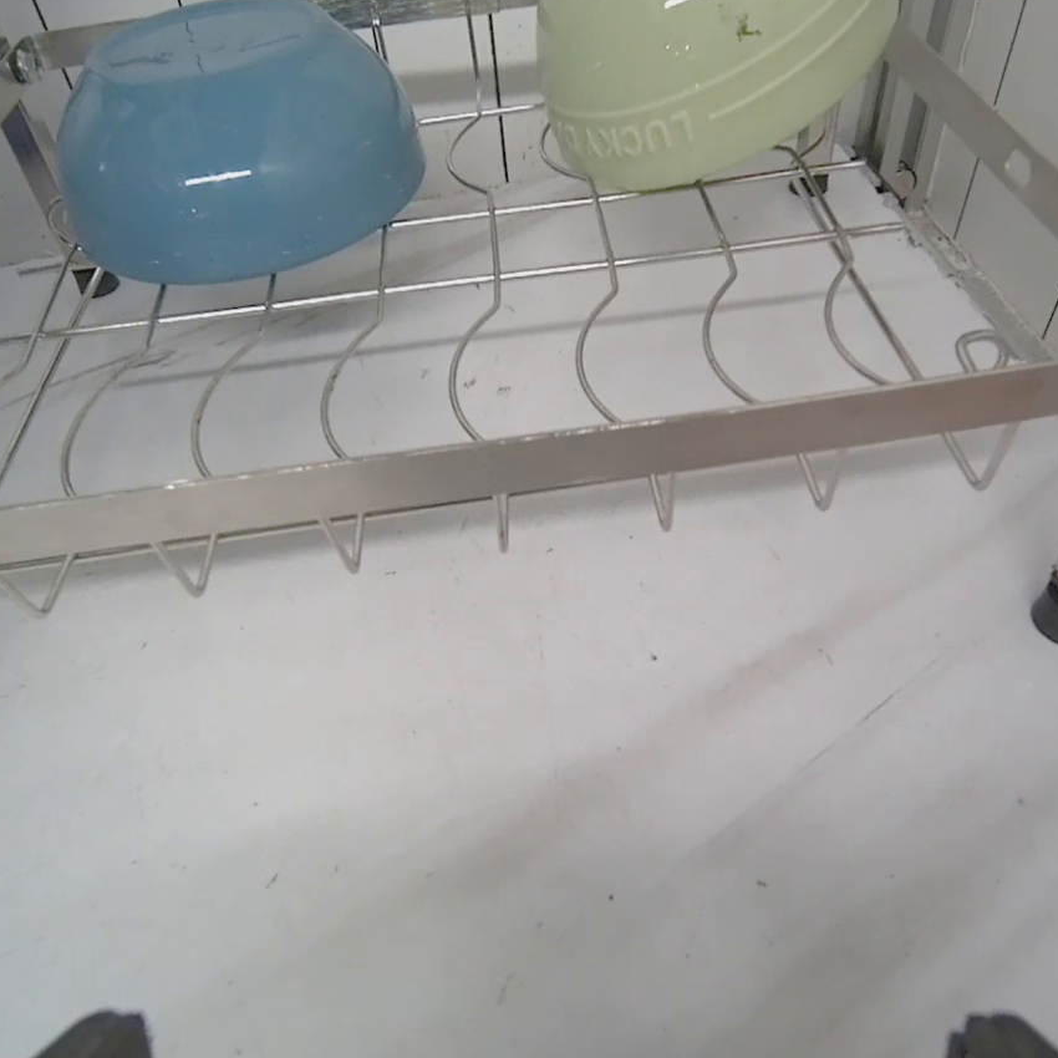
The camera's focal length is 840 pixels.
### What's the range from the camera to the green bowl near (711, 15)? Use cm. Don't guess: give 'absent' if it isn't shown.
22.2 cm

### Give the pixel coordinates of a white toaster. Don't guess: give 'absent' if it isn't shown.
absent

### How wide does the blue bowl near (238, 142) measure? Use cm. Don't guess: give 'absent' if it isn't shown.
10.5 cm

